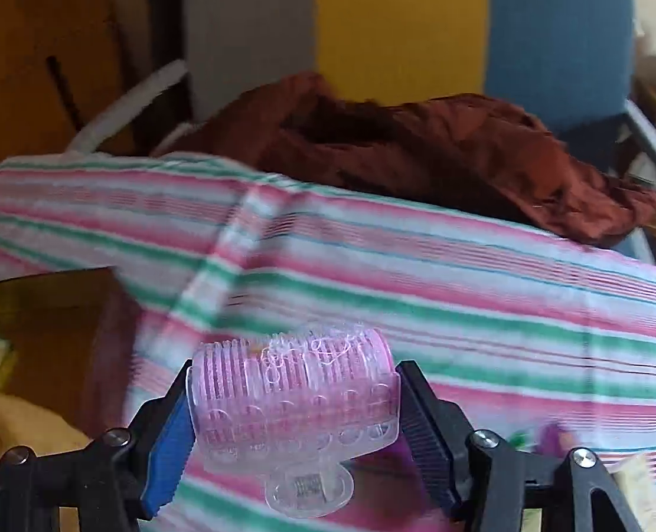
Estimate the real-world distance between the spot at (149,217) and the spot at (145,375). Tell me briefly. A string stretched from the spot at (149,217) to the spot at (145,375) would measure 7.7 inches.
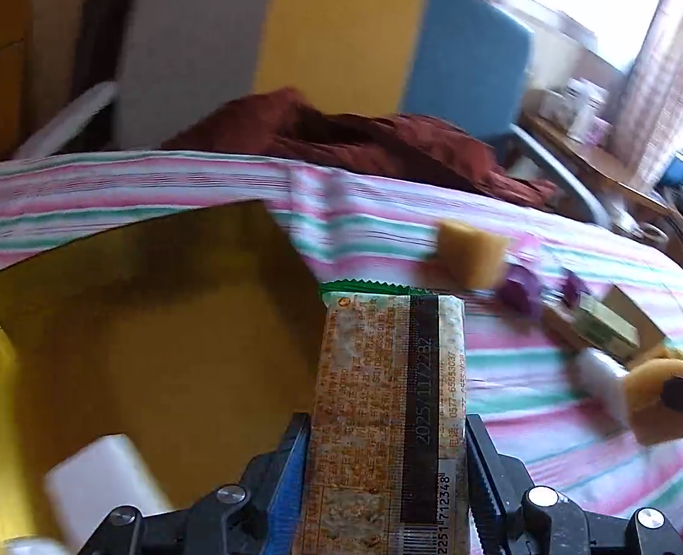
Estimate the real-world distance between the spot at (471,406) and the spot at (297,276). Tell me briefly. A string stretched from the spot at (471,406) to the spot at (297,276) would measure 6.4 inches.
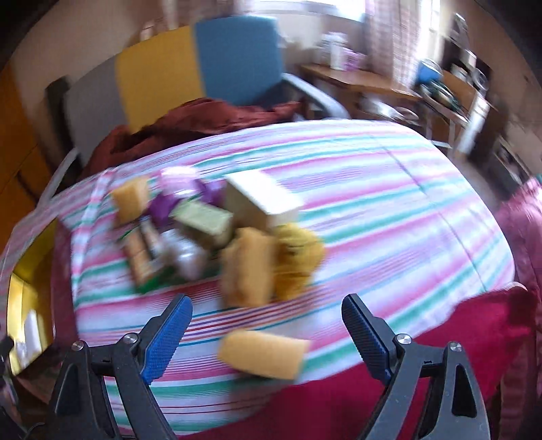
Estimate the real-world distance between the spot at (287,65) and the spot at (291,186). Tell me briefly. A string stretched from the spot at (287,65) to the spot at (291,186) would measure 43.8 inches.
